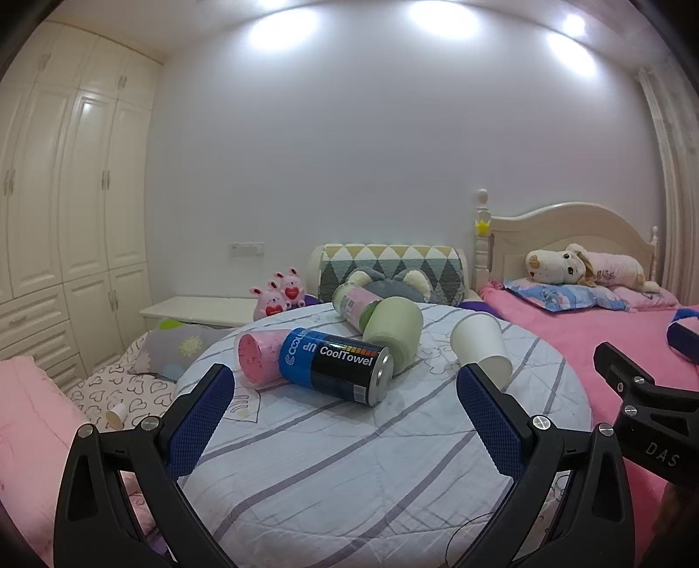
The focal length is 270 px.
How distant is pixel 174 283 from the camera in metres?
1.647

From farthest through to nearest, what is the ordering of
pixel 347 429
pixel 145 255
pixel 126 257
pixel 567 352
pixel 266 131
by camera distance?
pixel 145 255 → pixel 126 257 → pixel 266 131 → pixel 567 352 → pixel 347 429

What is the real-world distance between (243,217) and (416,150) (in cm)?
102.3

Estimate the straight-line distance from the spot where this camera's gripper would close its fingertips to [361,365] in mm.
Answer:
120

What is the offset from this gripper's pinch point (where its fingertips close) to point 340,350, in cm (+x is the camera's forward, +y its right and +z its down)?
(12.9, -0.3, 2.7)

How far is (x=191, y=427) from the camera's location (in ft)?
0.226

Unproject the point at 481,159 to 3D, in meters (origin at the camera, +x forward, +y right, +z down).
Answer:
(1.146, 0.710, -0.662)

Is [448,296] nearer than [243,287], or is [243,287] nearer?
[448,296]

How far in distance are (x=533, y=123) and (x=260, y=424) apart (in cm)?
174.9

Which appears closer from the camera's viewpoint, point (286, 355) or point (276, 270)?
point (286, 355)

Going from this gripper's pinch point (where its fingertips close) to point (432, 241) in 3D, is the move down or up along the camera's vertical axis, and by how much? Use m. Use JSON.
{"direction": "up", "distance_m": 0.267}

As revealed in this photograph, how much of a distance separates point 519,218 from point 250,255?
59.13 inches

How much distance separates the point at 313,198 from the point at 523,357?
1253 millimetres

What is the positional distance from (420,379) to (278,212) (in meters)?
1.299

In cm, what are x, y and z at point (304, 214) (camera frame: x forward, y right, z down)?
(138.2, -20.8, -38.7)

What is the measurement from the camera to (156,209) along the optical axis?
1.544 metres

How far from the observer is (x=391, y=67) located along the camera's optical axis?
3.602 feet

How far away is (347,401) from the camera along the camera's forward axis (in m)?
0.261

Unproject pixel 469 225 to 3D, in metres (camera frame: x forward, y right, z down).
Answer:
(1.241, 0.640, -0.317)

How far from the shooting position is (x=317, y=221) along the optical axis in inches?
54.28

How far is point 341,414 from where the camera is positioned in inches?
9.42

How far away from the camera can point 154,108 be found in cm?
136.5

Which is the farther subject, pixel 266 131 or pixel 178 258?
pixel 178 258

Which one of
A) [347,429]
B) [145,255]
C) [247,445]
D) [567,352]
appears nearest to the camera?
[247,445]

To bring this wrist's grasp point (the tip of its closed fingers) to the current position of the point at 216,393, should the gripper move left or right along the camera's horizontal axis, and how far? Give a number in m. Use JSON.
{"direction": "left", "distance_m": 0.049}

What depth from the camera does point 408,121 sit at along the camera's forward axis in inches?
45.98

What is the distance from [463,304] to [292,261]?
2.977 feet
